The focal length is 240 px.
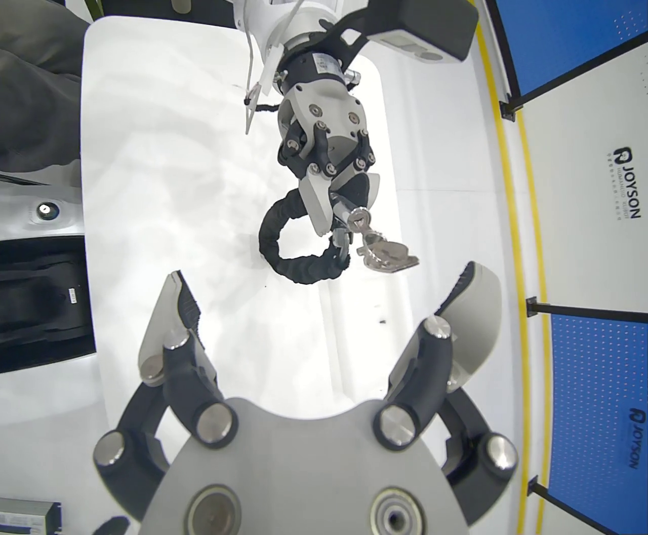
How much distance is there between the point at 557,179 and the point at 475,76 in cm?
95.7

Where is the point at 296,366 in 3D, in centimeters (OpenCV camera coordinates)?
(-3.5, 20.6, 46.1)

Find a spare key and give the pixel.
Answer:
(393, 258)

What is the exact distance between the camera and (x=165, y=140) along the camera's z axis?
15.80 inches

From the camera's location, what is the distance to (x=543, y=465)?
1766 millimetres

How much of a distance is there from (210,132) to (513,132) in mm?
2305

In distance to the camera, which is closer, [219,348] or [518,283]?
[219,348]

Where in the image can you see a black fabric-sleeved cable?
[283,254]

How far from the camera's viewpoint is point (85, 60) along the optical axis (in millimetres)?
359

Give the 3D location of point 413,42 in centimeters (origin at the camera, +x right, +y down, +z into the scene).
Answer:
(6.0, -13.0, 13.6)

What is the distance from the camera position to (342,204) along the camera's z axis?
0.592 feet

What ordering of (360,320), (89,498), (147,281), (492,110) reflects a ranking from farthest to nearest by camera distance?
1. (492,110)
2. (89,498)
3. (360,320)
4. (147,281)

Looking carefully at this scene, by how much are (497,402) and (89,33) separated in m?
2.48

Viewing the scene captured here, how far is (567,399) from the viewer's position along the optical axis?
153.4 centimetres

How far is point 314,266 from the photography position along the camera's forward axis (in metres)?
0.22

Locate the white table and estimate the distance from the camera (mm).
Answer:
(151,153), 393 mm

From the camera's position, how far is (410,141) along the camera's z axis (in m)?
1.35

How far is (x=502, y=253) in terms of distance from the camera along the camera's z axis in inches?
64.54

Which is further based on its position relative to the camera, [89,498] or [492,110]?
[492,110]

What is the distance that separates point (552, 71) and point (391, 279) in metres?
2.16
